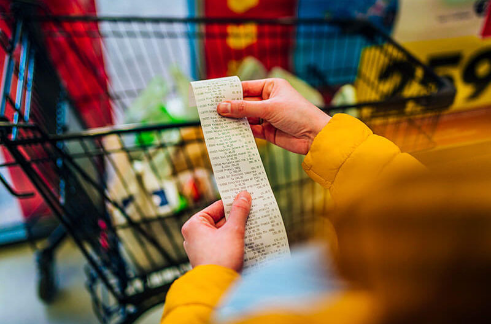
A gripper closing on the receipt at pixel (x=239, y=170) needs an opening of about 6 cm.
The z-distance from the camera to the receipt at pixel (x=239, y=170) is 42 cm.
